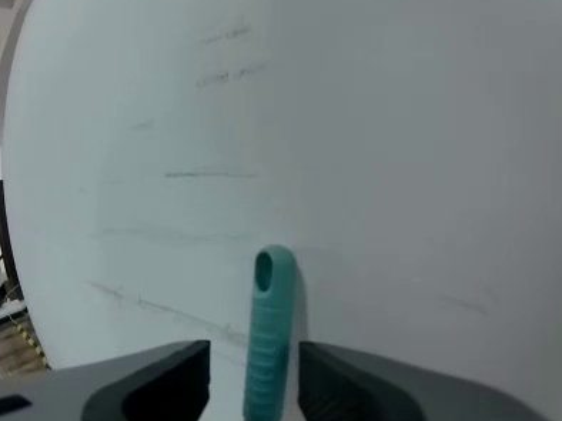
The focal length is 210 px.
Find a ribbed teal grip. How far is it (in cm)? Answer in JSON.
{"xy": [274, 266], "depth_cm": 11.1}
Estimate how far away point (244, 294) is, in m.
0.136
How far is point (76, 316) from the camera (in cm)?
31.3
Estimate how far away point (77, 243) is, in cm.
24.8
